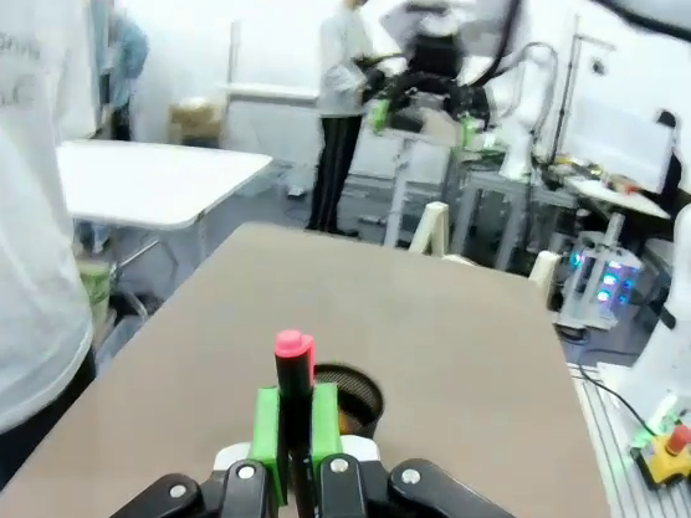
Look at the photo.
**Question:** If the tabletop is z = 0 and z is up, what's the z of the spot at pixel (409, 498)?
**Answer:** About 0.277m.

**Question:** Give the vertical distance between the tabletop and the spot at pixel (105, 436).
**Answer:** About 0.000m.

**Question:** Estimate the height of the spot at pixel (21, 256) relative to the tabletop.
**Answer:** About 0.130m.

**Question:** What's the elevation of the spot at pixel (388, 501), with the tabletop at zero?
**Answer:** About 0.272m.

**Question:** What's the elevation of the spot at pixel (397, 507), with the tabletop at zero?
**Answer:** About 0.272m.

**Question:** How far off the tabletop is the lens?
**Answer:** About 0.364m.

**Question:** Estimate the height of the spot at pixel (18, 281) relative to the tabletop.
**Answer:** About 0.107m.

